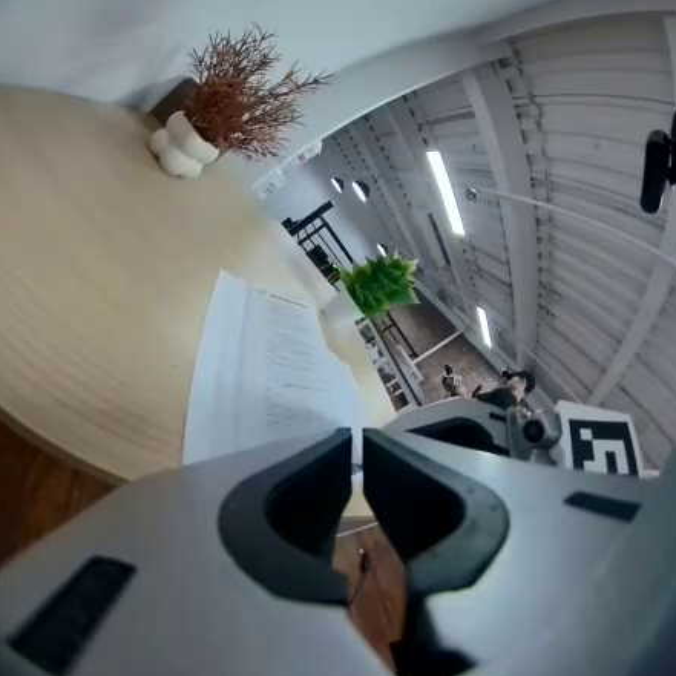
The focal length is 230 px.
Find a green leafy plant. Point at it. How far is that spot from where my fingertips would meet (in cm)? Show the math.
Where the fingertips would meet: at (380, 421), depth: about 11.0 cm
Green leafy plant: at (380, 284), depth: about 62.5 cm
Ahead = object depth - fingertip depth = 62.5 - 11.0 = 51.5 cm
Right of the fingertips: about 3.5 cm
Down from the fingertips: about -13.8 cm
Distance = sqrt(ahead^2 + right^2 + down^2) = sqrt(51.5^2 + 3.5^2 + (-13.8)^2) = 53.4 cm
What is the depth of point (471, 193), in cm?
223.5
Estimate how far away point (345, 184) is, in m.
4.914
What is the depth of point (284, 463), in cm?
6.7
